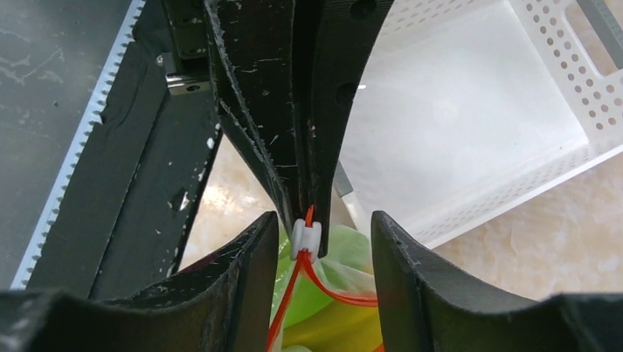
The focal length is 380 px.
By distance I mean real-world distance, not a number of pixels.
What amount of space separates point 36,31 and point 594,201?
1.968 feet

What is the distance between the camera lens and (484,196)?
37.0cm

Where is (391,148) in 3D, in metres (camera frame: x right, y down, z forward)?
(0.082, -0.029, 0.382)

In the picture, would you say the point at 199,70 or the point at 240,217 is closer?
the point at 199,70

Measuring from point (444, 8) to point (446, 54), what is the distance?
4.8cm

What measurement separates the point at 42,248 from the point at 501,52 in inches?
19.69

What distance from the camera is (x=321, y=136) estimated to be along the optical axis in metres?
0.135

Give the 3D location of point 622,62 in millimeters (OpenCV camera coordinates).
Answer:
(288, -105, 326)

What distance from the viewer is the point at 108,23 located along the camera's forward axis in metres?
0.395

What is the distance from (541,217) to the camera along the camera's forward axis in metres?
0.373

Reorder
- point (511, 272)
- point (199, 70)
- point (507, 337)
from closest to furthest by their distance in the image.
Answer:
1. point (507, 337)
2. point (199, 70)
3. point (511, 272)

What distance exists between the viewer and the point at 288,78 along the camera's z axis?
0.378 feet

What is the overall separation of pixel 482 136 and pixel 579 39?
6.40 inches

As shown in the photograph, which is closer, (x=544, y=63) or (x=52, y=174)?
(x=52, y=174)

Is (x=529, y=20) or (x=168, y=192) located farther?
(x=529, y=20)

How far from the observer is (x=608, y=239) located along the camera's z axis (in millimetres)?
370

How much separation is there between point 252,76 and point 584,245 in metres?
0.407

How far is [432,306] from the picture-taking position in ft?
0.213

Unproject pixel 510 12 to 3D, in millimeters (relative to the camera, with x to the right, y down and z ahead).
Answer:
(228, -187, 412)

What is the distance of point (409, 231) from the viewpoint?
0.364 m

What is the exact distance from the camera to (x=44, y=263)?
350mm

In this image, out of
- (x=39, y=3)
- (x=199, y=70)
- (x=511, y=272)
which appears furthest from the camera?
(x=39, y=3)

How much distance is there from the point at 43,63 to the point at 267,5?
394 mm
